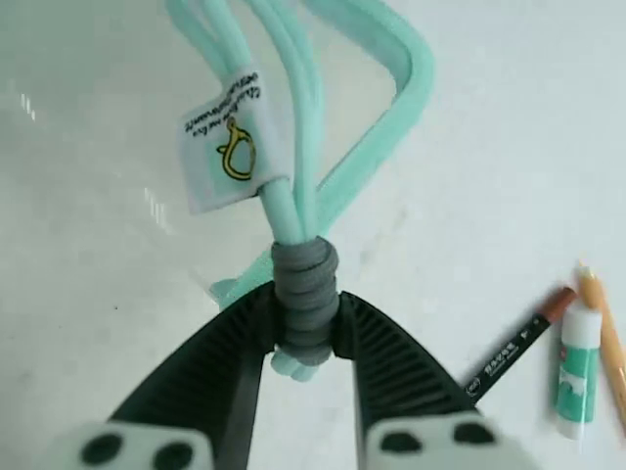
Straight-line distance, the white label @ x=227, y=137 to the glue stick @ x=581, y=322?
27.7cm
